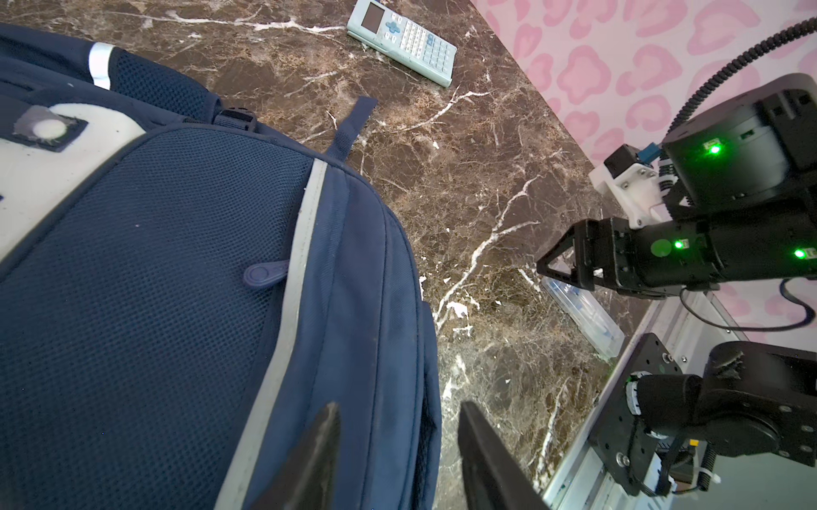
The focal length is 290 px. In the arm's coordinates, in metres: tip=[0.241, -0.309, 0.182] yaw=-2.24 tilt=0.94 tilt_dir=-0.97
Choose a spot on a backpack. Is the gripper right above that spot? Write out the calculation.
Backpack: at (211, 301)
Going straight down, the gripper lands at: (358, 406)
Gap right in the picture ≈ -0.076 m
Gap up in the picture ≈ 0.046 m
Picture right, in the arm's axes = (cos(yaw), sin(yaw)) = (cos(-2.24), sin(-2.24)) = (-0.620, -0.784)
Picture up, in the arm's axes = (-sin(yaw), cos(yaw)) = (0.784, -0.620)
Move = gap right × picture right + gap up × picture up = -0.076 × (-0.620, -0.784) + 0.046 × (0.784, -0.620) = (0.083, 0.031) m
New position = tip + move = (0.241, -0.309) + (0.083, 0.031) = (0.324, -0.278) m
Distance to move = √(0.083² + 0.031²) = 0.089 m
Lined up (within 0.02 m)? 0.089 ≥ 0.02, so no
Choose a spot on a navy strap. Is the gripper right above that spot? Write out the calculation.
Navy strap: at (350, 128)
Going straight down, the gripper lands at: (358, 406)
Gap right in the picture ≈ 0.002 m
Gap up in the picture ≈ 0.275 m
Picture right, in the arm's axes = (cos(yaw), sin(yaw)) = (cos(-2.24), sin(-2.24)) = (-0.620, -0.784)
Picture up, in the arm's axes = (-sin(yaw), cos(yaw)) = (0.784, -0.620)
Move = gap right × picture right + gap up × picture up = 0.002 × (-0.620, -0.784) + 0.275 × (0.784, -0.620) = (0.214, -0.172) m
New position = tip + move = (0.241, -0.309) + (0.214, -0.172) = (0.455, -0.481) m
Distance to move = √(0.214² + (-0.172)²) = 0.275 m
Lined up (within 0.02 m)? 0.275 ≥ 0.02, so no
